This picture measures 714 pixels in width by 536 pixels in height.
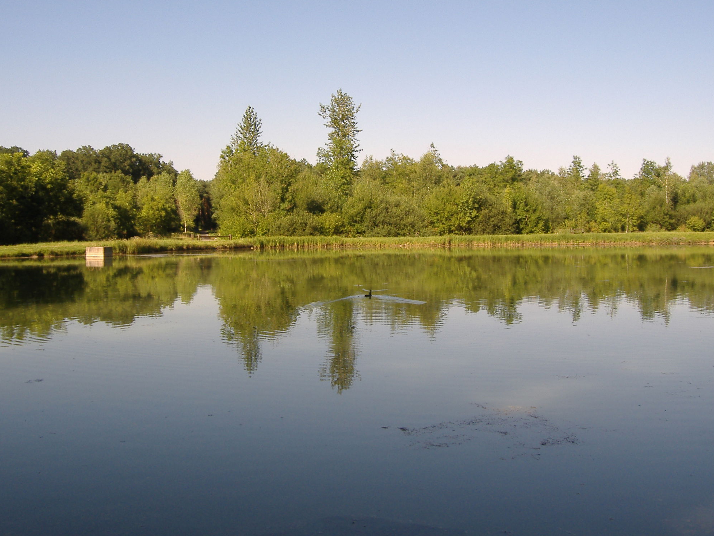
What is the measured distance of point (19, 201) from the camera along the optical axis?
50972 millimetres

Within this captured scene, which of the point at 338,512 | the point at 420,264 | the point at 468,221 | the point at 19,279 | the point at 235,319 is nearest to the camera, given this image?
the point at 338,512

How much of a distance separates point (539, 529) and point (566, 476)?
41.0 inches

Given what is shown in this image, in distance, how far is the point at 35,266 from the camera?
3562 cm

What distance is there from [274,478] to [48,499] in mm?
1942

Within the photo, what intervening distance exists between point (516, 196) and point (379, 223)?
18166 mm

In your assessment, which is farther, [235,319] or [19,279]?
[19,279]

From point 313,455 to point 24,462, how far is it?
2.89m

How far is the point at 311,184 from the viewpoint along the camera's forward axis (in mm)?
63490

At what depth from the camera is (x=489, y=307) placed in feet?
53.6

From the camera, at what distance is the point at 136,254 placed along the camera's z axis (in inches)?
1959

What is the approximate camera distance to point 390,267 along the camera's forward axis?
31.3 m

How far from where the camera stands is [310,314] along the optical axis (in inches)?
605

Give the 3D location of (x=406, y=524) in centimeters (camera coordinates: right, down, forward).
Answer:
(39, 200, 479)

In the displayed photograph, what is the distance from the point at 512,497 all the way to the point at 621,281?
782 inches

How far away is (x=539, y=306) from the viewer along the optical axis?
16.4m

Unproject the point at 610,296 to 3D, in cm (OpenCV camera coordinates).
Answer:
(758, 86, 1825)

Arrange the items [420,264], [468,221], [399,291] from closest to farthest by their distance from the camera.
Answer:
[399,291] → [420,264] → [468,221]

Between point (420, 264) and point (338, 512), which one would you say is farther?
point (420, 264)

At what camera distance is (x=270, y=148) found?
66813 millimetres

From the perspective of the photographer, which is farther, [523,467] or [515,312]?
[515,312]

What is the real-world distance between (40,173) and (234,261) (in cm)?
2781

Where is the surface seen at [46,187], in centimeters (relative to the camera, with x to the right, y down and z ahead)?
(-2777, -717, 5419)
